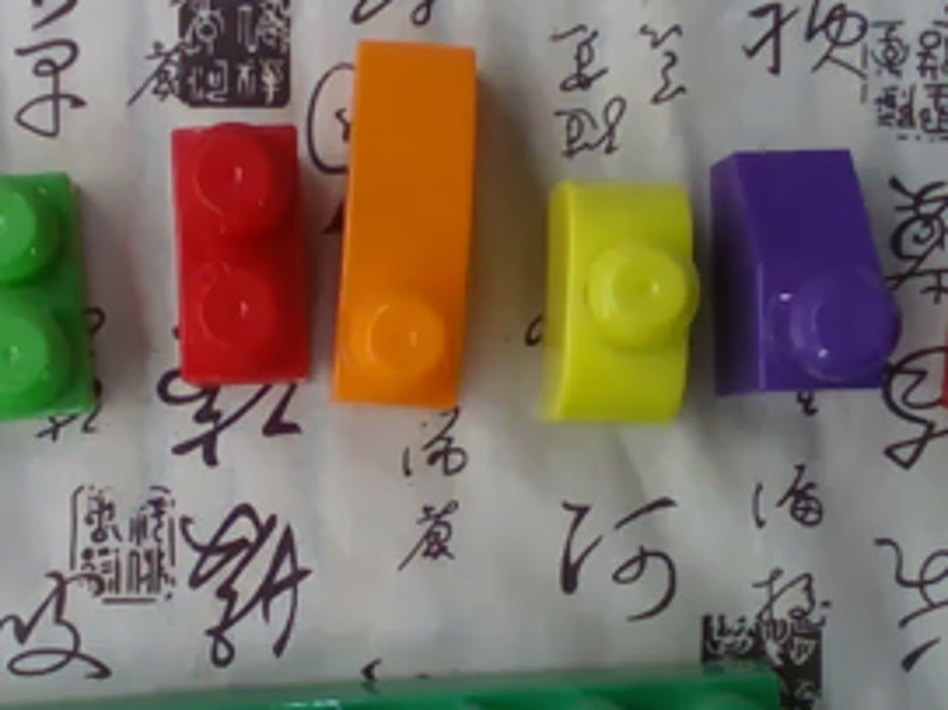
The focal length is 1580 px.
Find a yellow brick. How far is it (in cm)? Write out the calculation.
Position in the image: (620, 264)
Edges: (618, 422), (626, 188)
Span in pixels = √((626 - 618)² + (422 - 188)²) = 234 px
Physical span ≈ 5.8 cm
Depth = focal length × physical span / span in pixels = 1580 × 5.8 / 234 = 39.2 cm
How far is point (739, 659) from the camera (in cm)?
42.6
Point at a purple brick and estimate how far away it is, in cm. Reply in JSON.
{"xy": [806, 323], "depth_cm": 37.3}
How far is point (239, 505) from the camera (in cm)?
42.3
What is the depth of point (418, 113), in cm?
39.6
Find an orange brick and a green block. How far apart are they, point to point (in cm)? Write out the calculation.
Orange brick: at (411, 208), depth ≈ 38.8 cm
Green block: at (12, 215), depth ≈ 38.5 cm
Offset across the image ≈ 9.8 cm
Depth offset = 38.8 - 38.5 = 0.3 cm
Distance = √(offset across the image² + depth offset²) = √(9.8² + 0.3²) = 9.8 cm
